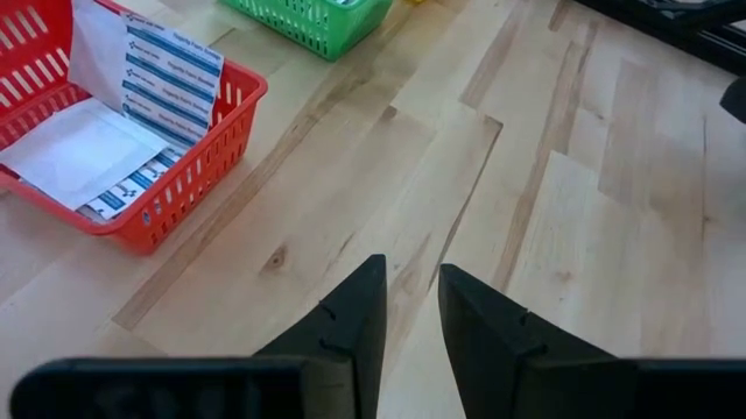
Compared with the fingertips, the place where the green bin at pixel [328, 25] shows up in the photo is higher.
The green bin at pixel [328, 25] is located 23 cm from the end effector's fingertips.
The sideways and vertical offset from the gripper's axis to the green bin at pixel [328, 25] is 5 cm left and 9 cm up.
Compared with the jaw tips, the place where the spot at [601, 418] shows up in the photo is lower.
